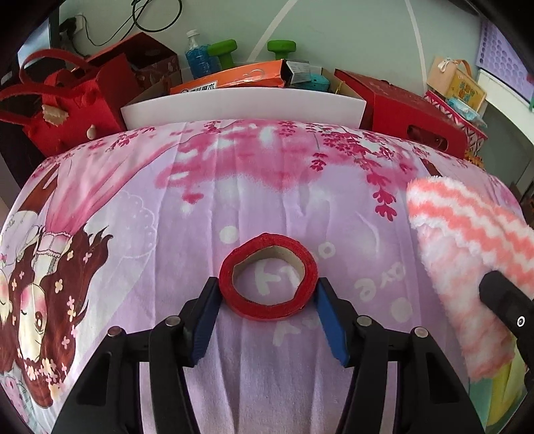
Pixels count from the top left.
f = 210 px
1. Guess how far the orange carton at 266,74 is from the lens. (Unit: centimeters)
Roughly 23 cm.
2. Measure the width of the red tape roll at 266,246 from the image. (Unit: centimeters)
Roughly 6 cm.
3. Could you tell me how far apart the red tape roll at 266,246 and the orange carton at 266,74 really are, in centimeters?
Roughly 25 cm.
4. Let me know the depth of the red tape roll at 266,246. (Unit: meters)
Roughly 0.12 m.
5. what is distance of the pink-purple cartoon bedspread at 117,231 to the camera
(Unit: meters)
Roughly 0.14 m.
